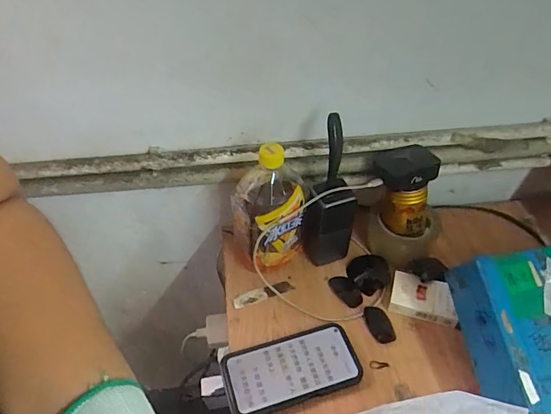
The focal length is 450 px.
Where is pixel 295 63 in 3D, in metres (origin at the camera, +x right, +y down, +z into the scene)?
(0.022, -0.158, 0.492)

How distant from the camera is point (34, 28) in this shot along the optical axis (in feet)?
1.58

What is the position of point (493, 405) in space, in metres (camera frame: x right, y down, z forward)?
(0.195, 0.178, 0.402)

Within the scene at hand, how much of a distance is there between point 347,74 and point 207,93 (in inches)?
6.79

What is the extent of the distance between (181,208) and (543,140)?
0.57m

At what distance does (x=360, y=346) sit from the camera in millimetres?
575

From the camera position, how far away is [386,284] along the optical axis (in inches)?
25.58

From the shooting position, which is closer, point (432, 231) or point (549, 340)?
point (549, 340)

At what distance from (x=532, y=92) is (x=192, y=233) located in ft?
1.78

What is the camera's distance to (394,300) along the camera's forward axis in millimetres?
604

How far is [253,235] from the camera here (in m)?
0.58

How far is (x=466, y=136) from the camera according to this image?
25.63 inches

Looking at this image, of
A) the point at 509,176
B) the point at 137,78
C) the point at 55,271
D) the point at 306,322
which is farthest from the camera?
the point at 509,176

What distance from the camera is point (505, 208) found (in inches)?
30.54

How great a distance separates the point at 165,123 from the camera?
57.8cm

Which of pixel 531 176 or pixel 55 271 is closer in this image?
pixel 55 271

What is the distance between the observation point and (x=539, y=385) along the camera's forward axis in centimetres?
44.8

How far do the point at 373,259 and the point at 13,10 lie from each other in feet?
1.80

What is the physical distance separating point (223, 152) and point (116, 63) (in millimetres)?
171

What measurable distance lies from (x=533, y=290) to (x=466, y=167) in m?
0.26

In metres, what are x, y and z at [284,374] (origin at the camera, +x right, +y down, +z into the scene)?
(0.011, 0.204, 0.541)

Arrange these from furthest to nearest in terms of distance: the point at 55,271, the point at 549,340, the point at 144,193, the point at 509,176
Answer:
the point at 509,176
the point at 144,193
the point at 549,340
the point at 55,271

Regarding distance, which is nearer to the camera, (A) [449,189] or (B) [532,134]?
(B) [532,134]
